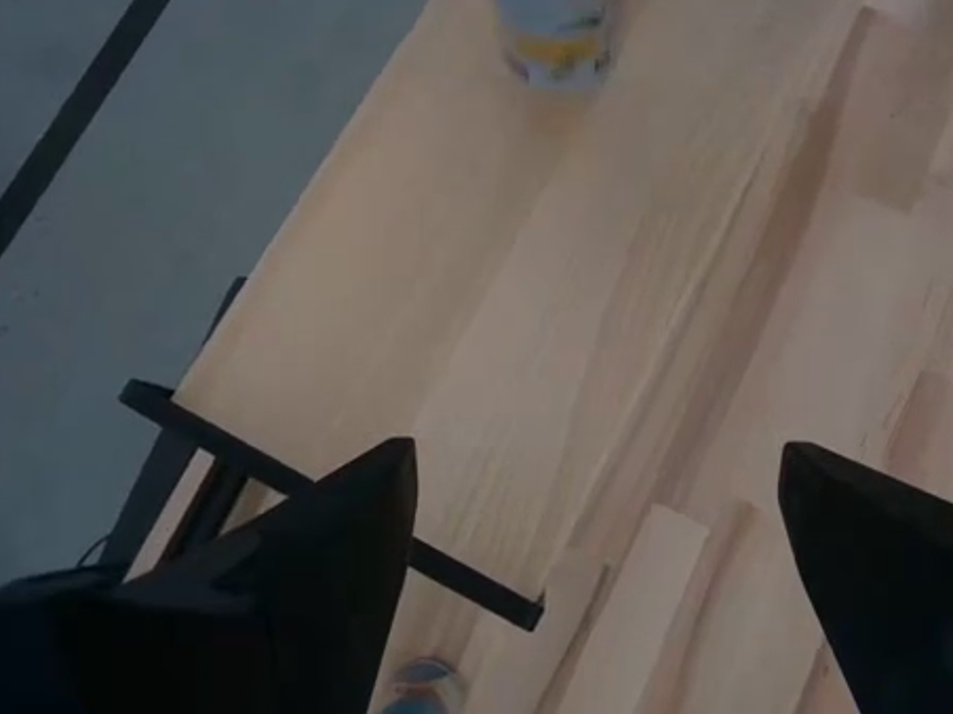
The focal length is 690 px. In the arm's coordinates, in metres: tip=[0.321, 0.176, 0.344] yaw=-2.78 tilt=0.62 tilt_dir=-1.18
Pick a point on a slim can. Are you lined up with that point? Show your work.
Slim can: at (557, 45)
Where the gripper would land if it went straight down: (586, 535)
Gap right in the picture ≈ -0.012 m
Gap up in the picture ≈ 0.213 m
Picture right, in the arm's axes = (cos(yaw), sin(yaw)) = (cos(-2.78), sin(-2.78)) = (-0.935, -0.354)
Picture up, in the arm's axes = (-sin(yaw), cos(yaw)) = (0.354, -0.935)
Move = gap right * picture right + gap up * picture up = -0.012 * (-0.935, -0.354) + 0.213 * (0.354, -0.935) = (0.087, -0.195) m
Target = tip + move = (0.321, 0.176) + (0.087, -0.195) = (0.408, -0.019) m
Distance to move = sqrt(0.087^2 + (-0.195)^2) = 0.214 m
Lined up (within 0.02 m)? 0.214 >= 0.02, so no
